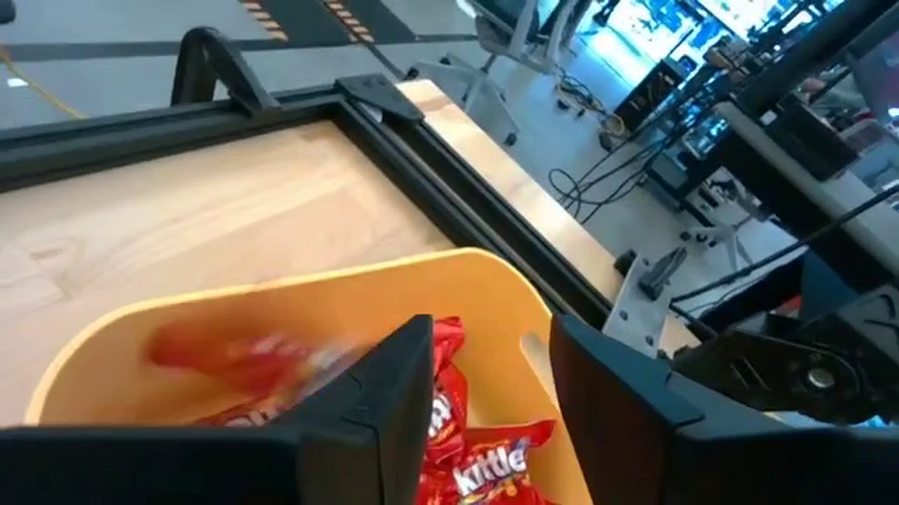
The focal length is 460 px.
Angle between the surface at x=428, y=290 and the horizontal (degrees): 76 deg
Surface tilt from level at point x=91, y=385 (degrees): 73 deg
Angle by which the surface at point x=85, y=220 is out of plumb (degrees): 90 deg
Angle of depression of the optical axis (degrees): 38 deg
